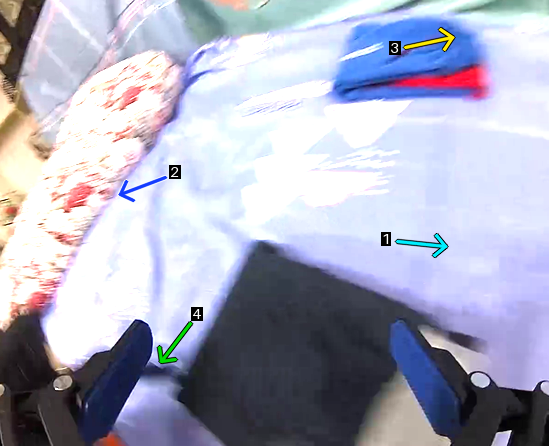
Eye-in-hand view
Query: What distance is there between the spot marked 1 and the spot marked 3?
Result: That's roughly 297 millimetres.
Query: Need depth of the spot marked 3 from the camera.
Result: Approximately 273 millimetres.
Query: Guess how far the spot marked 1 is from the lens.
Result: Looks like 231 millimetres.
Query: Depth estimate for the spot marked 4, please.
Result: The spot marked 4 sits about 292 millimetres away.
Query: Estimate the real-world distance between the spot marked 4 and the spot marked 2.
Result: About 439 millimetres apart.
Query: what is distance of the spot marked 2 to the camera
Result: It's 590 millimetres away.
